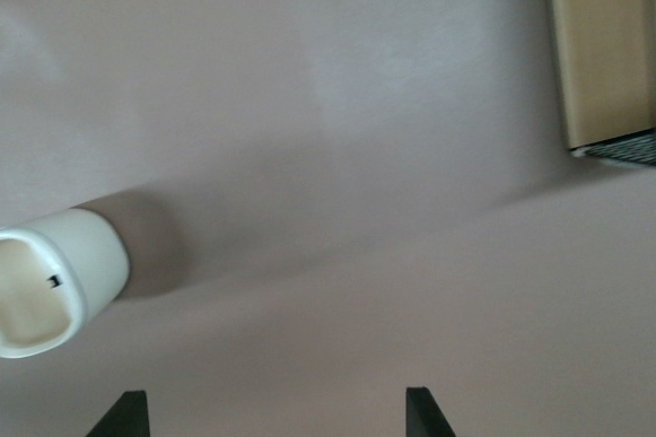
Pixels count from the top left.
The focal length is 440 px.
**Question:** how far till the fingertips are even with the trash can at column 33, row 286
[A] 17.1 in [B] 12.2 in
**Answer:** [B]

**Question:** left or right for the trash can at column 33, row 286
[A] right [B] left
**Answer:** [B]

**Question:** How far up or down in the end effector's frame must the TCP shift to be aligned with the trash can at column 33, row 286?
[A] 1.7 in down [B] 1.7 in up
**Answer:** [A]

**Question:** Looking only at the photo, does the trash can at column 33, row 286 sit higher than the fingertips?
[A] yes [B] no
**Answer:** [A]

